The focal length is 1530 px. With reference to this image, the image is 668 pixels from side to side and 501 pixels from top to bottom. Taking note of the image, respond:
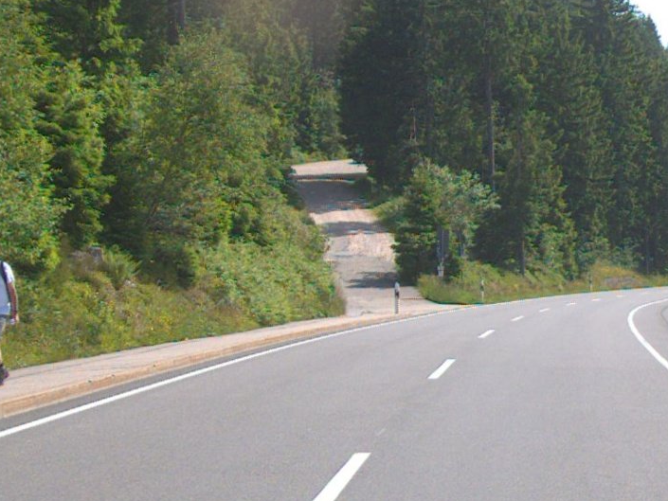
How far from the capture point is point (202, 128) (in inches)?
1588

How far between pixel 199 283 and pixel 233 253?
5.99 metres

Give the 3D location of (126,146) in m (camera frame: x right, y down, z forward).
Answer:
(-5.09, -2.47, 38.97)

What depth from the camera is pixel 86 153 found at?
111 feet

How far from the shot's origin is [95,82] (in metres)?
38.2

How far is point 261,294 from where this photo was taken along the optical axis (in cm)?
4343

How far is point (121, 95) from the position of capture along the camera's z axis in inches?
1765

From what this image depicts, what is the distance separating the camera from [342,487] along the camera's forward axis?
10.5m

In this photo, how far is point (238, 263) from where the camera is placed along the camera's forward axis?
44.9 meters

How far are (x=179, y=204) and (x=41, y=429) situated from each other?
23.9m

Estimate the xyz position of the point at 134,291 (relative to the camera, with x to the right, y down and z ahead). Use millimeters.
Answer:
(-4181, 821, 33198)

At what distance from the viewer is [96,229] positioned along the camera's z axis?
33.9 m

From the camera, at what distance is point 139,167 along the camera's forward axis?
128 ft

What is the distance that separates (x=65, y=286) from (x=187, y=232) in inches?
595

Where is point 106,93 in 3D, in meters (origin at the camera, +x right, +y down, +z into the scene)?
(-5.56, -3.70, 38.83)
